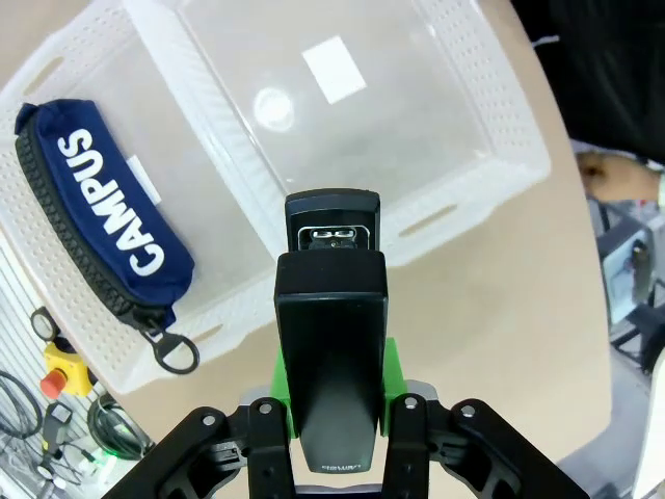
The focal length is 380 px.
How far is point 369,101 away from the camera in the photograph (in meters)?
0.300

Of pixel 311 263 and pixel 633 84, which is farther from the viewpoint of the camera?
pixel 633 84

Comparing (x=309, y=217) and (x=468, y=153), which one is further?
(x=468, y=153)

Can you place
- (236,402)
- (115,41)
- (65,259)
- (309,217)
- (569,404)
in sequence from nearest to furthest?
(309,217) < (115,41) < (65,259) < (236,402) < (569,404)

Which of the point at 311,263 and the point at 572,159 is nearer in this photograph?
the point at 311,263

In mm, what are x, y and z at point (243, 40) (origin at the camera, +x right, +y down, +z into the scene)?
(-76, -184, 278)

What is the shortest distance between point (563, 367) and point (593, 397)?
0.110m

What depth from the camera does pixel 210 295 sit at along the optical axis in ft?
1.152

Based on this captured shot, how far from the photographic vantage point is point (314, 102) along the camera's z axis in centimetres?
29.9

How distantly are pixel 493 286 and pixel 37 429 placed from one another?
906mm

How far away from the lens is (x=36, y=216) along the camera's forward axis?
28.6cm

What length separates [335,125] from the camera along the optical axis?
12.05 inches

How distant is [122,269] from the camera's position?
0.847 feet

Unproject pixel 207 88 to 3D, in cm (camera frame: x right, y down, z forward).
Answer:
(-9.8, -13.0, 26.2)

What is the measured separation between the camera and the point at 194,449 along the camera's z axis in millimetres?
84

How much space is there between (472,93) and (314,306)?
0.281m

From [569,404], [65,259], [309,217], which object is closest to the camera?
[309,217]

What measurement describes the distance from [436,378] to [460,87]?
0.302 meters

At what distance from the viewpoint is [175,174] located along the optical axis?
12.33 inches

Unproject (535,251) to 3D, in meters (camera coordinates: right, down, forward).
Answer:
(0.209, -0.006, 0.352)

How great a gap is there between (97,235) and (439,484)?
20.84 inches

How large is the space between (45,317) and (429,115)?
624 mm

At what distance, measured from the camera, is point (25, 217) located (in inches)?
10.67
